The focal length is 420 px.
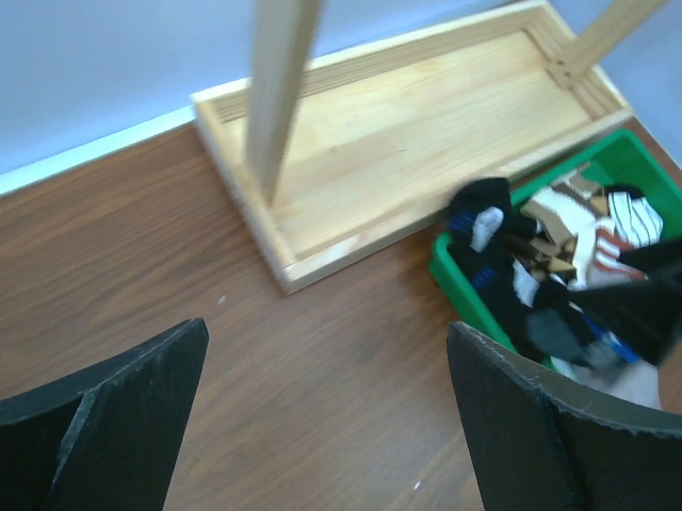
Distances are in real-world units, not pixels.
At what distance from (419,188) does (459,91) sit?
0.185 meters

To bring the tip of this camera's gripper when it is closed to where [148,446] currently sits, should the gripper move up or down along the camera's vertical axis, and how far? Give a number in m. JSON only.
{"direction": "down", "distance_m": 0.023}

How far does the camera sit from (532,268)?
49.9 cm

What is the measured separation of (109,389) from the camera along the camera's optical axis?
0.283ft

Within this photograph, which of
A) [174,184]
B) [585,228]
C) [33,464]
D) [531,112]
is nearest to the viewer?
[33,464]

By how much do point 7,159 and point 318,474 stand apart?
45.3cm

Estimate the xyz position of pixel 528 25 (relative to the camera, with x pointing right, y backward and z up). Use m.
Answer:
(0.291, -0.663, 0.378)

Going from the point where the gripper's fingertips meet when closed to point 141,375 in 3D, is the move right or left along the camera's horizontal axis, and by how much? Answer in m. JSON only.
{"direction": "left", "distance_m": 0.042}

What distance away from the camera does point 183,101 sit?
0.504 meters

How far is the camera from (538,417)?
0.258 ft

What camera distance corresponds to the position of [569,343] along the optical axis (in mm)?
436

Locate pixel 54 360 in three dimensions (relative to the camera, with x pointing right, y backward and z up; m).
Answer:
(-0.269, -0.376, -0.093)

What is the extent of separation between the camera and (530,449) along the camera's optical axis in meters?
0.083

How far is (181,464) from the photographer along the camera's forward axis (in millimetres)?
373

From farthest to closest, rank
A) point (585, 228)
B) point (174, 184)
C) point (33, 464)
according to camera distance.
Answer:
point (585, 228)
point (174, 184)
point (33, 464)

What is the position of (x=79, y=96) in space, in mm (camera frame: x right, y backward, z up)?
(-273, -418, 166)

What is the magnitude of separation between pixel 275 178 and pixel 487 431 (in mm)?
327

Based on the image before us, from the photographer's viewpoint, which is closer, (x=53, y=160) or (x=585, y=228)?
(x=53, y=160)

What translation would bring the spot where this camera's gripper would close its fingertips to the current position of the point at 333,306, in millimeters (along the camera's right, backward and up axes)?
(-8, -305, -27)

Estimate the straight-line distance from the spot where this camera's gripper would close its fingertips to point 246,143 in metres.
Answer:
0.286

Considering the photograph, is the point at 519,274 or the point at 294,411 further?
the point at 519,274

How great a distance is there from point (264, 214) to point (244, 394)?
178mm

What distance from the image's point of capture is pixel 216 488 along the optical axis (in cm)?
37.3

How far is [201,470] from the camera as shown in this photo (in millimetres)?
375

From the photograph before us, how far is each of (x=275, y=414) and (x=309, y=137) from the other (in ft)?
1.054

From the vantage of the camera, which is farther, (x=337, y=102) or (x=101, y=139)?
(x=337, y=102)

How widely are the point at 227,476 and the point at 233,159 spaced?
307 millimetres
